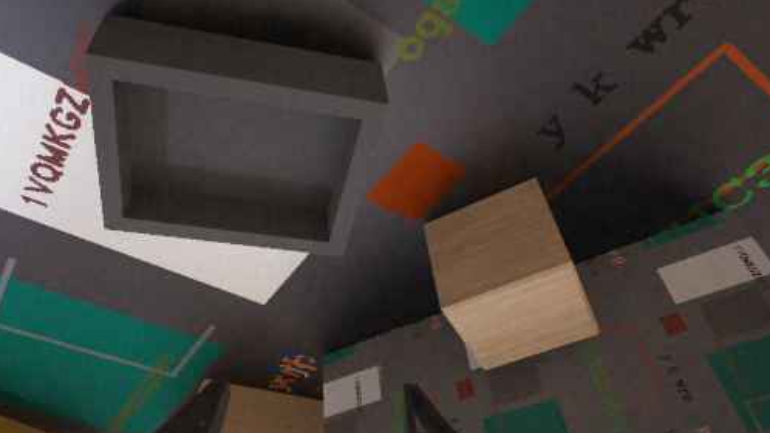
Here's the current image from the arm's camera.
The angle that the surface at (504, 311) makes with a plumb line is 90 deg.
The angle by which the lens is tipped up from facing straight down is 43 deg.
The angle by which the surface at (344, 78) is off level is 90 deg.
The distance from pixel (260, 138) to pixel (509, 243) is 9.5 centimetres.
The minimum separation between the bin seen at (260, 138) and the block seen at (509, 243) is 3.4 centimetres.
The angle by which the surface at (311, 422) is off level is 90 deg.
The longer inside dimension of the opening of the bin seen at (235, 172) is 7.1 centimetres.
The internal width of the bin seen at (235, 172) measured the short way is 5.2 centimetres.
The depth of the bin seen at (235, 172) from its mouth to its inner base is 1.8 centimetres.
